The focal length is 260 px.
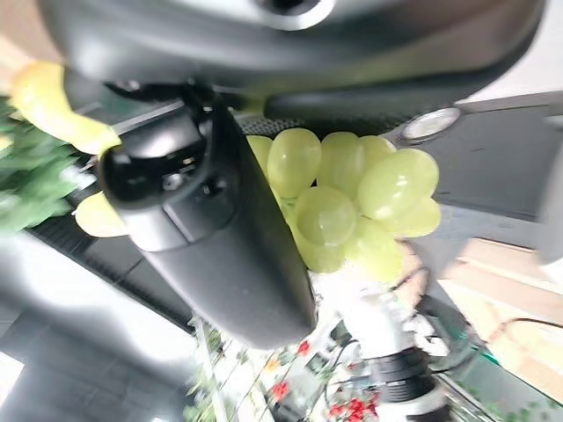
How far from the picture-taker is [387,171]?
0.090 metres

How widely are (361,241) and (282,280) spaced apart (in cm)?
3.8

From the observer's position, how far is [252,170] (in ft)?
0.211

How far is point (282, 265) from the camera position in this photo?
0.078 meters

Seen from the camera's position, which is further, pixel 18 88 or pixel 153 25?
pixel 18 88

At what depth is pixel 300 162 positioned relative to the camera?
9.5 cm

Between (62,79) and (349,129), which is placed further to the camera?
(349,129)

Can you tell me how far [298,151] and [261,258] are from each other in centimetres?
4.4

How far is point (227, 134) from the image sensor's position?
58 millimetres

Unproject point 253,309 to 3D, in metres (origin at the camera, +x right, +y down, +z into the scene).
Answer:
(-0.008, 0.027, 0.079)

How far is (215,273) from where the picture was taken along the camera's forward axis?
66 millimetres

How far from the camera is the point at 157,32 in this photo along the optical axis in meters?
0.040

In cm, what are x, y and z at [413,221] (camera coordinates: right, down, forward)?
(5.0, 0.1, 10.0)

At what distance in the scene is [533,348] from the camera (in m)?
0.689

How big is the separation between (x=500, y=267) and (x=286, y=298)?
671 mm

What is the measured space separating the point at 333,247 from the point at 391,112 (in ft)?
0.154

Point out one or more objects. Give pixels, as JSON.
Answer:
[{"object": "grapes", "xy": [351, 193]}]

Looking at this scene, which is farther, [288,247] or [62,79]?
[288,247]
